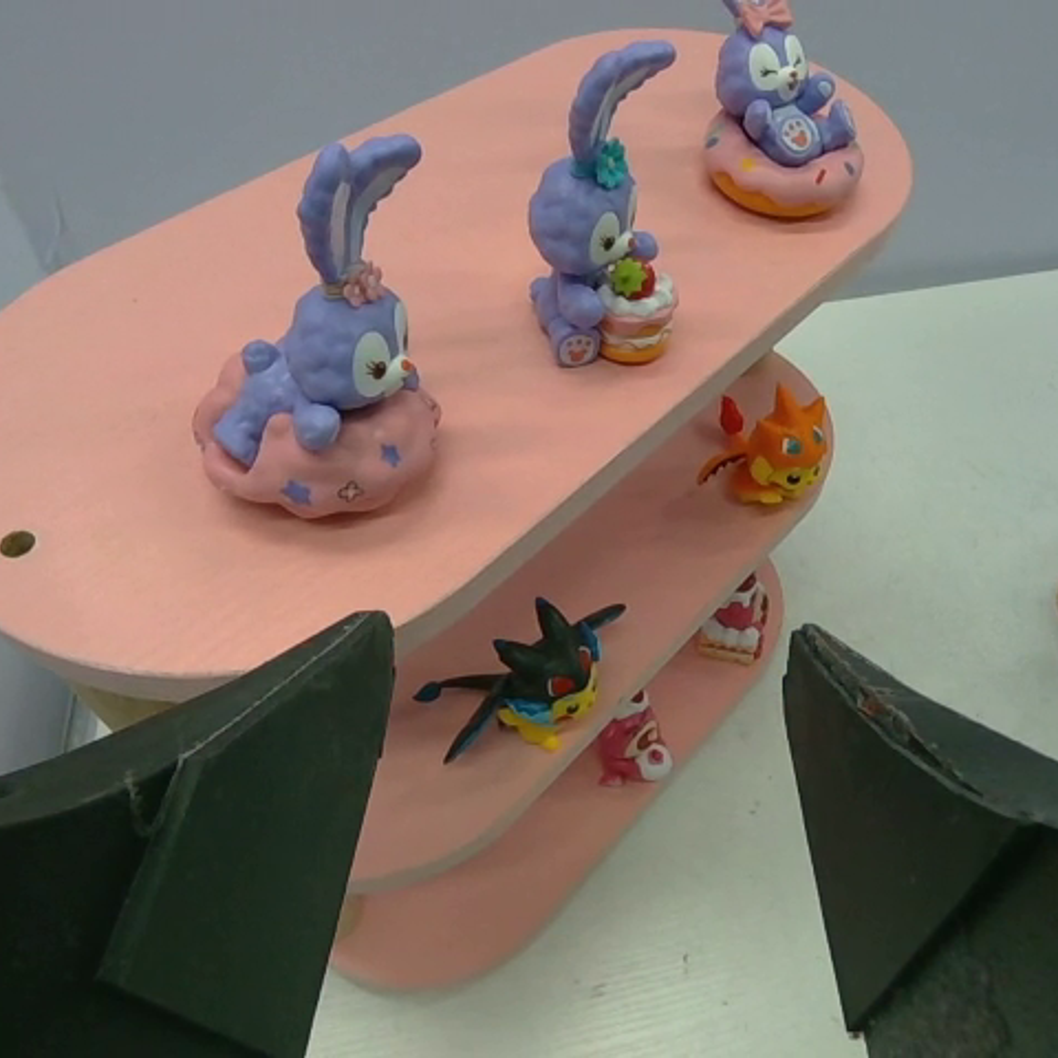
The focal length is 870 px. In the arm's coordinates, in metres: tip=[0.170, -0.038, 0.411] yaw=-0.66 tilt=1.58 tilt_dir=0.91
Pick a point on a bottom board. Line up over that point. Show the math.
Bottom board: at (439, 931)
Where the gripper would land: (588, 780)
Gap right in the picture: about -0.084 m
Gap up in the picture: about 0.051 m (as if seen from straight overhead; perspective puts the point's pixel below the landing spot)
Picture right, in the arm's axes = (cos(yaw), sin(yaw)) = (cos(-0.66), sin(-0.66)) = (0.790, -0.613)
Picture up, in the arm's axes = (-sin(yaw), cos(yaw)) = (0.613, 0.790)
Move = gap right * picture right + gap up * picture up = -0.084 * (0.790, -0.613) + 0.051 * (0.613, 0.790) = (-0.035, 0.092) m
Goal = tip + move = (0.170, -0.038) + (-0.035, 0.092) = (0.135, 0.054) m
Distance to move = sqrt((-0.035)^2 + 0.092^2) = 0.098 m
Lined up to begin with (within 0.02 m)? 0.098 >= 0.02, so no
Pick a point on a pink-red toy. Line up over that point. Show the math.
Pink-red toy: at (635, 754)
Where the gripper would land: (588, 780)
Gap right in the picture: about 0.022 m
Gap up in the picture: about 0.143 m
Picture right, in the arm's axes = (cos(yaw), sin(yaw)) = (cos(-0.66), sin(-0.66)) = (0.790, -0.613)
Picture up, in the arm's axes = (-sin(yaw), cos(yaw)) = (0.613, 0.790)
Move = gap right * picture right + gap up * picture up = 0.022 * (0.790, -0.613) + 0.143 * (0.613, 0.790) = (0.105, 0.099) m
Goal = tip + move = (0.170, -0.038) + (0.105, 0.099) = (0.275, 0.061) m
Distance to move = sqrt(0.105^2 + 0.099^2) = 0.144 m
Lined up to begin with (within 0.02 m)? 0.144 >= 0.02, so no
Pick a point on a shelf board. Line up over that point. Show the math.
Shelf board: at (666, 545)
Where the gripper would land: (588, 780)
Gap right in the picture: about 0.032 m
Gap up in the picture: about 0.190 m
Picture right, in the arm's axes = (cos(yaw), sin(yaw)) = (cos(-0.66), sin(-0.66)) = (0.790, -0.613)
Picture up, in the arm's axes = (-sin(yaw), cos(yaw)) = (0.613, 0.790)
Move = gap right * picture right + gap up * picture up = 0.032 * (0.790, -0.613) + 0.190 * (0.613, 0.790) = (0.142, 0.130) m
Goal = tip + move = (0.170, -0.038) + (0.142, 0.130) = (0.312, 0.092) m
Distance to move = sqrt(0.142^2 + 0.130^2) = 0.193 m
Lined up to begin with (within 0.02 m)? 0.193 >= 0.02, so no
